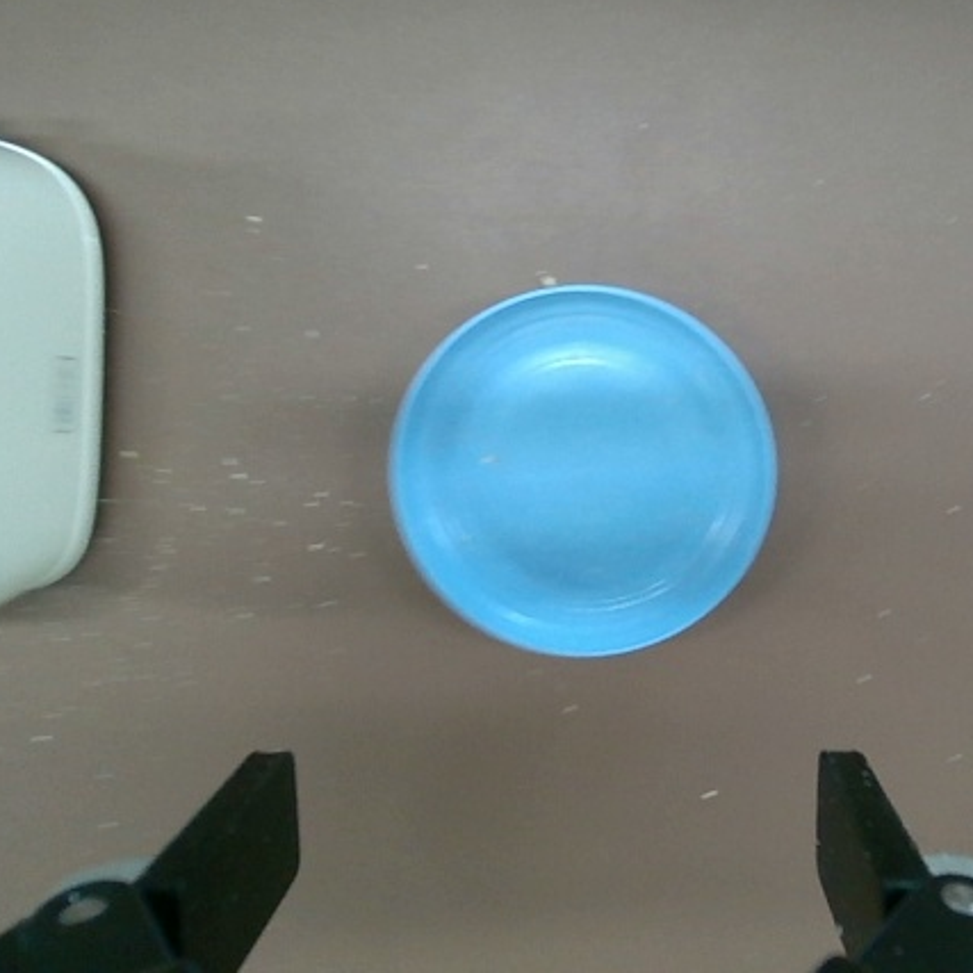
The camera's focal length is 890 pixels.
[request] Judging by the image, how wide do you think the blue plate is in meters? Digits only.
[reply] 0.199
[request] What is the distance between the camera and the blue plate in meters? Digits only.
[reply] 0.473
